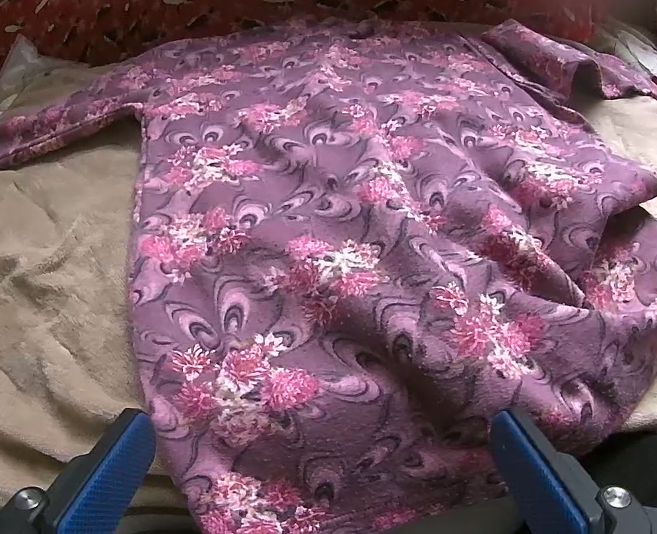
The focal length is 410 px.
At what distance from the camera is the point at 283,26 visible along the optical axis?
43.8cm

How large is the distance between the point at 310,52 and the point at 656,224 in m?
0.366

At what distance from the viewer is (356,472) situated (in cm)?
17.0

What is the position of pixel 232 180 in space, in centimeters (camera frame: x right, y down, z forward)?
(-6.2, -5.6, 25.7)

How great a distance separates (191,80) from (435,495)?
0.399 metres

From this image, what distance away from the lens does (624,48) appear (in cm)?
61.5

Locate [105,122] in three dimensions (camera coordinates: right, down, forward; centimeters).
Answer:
(-19.9, -13.3, 31.3)

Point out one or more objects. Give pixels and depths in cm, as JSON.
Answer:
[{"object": "tan blanket", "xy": [6, 297], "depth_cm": 21.2}]

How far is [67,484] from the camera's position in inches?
2.45

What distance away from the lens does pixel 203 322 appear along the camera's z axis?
7.85 inches

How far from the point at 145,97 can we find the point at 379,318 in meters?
0.303

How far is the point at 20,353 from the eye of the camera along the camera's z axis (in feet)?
0.624

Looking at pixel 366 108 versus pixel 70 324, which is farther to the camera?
pixel 366 108

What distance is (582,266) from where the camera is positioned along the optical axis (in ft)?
0.722

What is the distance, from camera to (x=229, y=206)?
0.241 meters

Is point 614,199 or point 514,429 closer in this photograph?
point 514,429

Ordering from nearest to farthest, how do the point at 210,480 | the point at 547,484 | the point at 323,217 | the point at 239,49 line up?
the point at 547,484 < the point at 210,480 < the point at 323,217 < the point at 239,49

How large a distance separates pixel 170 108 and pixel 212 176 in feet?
0.373
